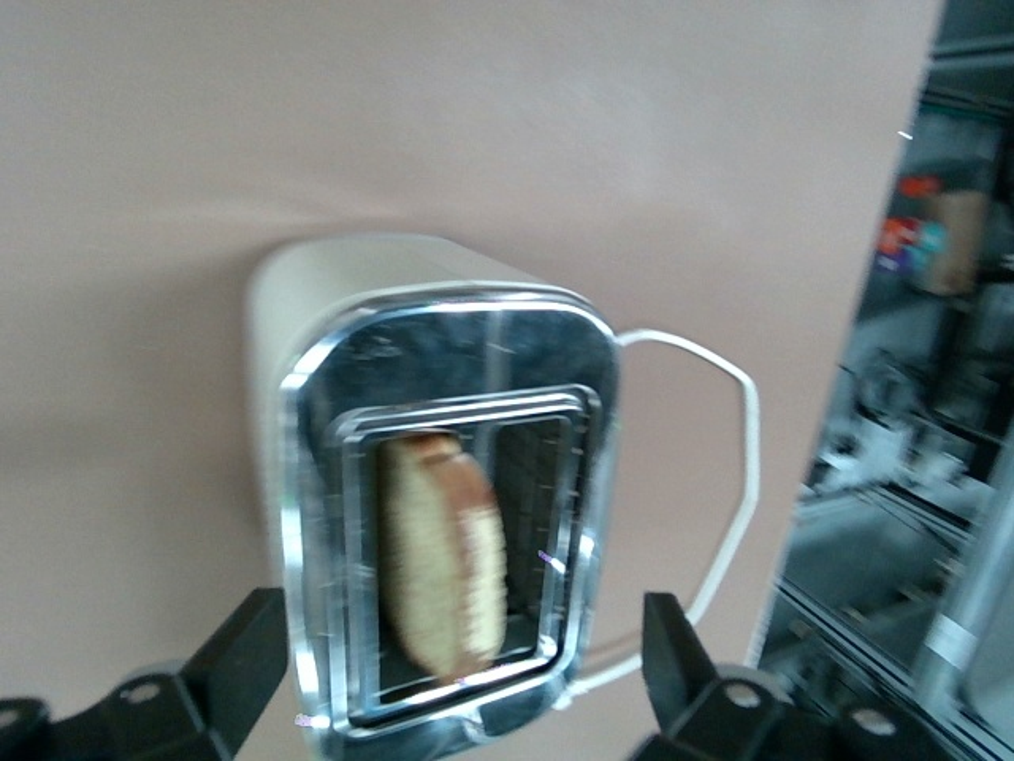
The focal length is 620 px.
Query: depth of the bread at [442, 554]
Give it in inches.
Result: About 9.2 in.
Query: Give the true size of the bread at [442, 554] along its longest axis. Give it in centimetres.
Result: About 10.5 cm.
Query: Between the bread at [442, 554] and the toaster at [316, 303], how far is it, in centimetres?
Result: About 10.9 cm.
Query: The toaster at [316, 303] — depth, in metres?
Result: About 0.239 m.
